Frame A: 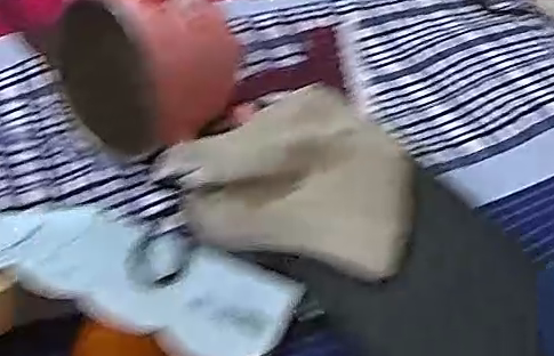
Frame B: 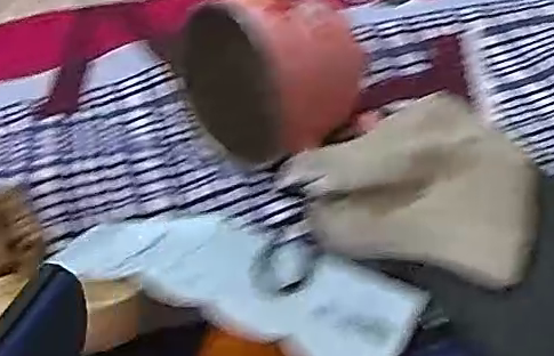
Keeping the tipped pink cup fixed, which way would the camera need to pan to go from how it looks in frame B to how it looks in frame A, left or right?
right
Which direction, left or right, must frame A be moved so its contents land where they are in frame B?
right
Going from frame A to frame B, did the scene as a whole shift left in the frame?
no
